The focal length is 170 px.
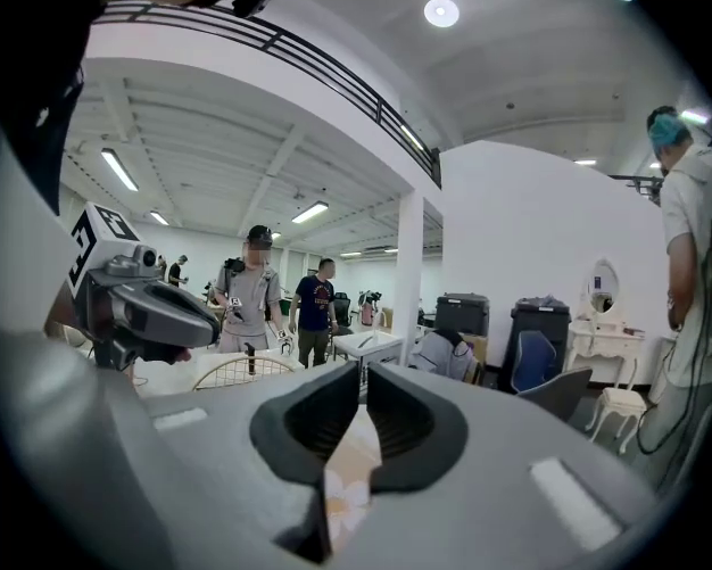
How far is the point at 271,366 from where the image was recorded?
1.053 metres

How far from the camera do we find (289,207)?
3.312m

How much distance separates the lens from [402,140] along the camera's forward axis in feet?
6.770

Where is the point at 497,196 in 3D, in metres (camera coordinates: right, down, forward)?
(2.066, -1.292, 1.897)

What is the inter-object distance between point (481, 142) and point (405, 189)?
6.160 ft

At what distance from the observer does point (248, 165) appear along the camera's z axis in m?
1.864

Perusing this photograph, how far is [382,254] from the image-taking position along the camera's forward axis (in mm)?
5763

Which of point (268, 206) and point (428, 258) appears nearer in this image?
point (268, 206)

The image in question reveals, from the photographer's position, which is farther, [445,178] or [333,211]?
[333,211]

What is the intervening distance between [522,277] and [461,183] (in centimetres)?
174.1

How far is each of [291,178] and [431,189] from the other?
210.1cm

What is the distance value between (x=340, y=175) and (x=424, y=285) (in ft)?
14.489

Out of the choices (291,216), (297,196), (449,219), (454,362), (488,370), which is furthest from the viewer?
(291,216)

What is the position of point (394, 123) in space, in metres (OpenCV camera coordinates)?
(0.538, -2.359, 1.909)

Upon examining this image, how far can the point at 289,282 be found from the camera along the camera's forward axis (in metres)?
6.029

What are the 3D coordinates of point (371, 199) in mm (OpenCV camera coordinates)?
(265, -1507, 2835)

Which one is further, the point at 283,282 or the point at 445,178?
the point at 283,282

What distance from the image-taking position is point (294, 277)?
6120mm

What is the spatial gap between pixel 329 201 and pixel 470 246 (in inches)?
100.24

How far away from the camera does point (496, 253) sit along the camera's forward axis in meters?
1.944

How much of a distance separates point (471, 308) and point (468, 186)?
2045 millimetres

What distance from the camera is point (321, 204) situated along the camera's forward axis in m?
2.460

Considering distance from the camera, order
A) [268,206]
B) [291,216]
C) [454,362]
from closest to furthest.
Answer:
1. [454,362]
2. [268,206]
3. [291,216]
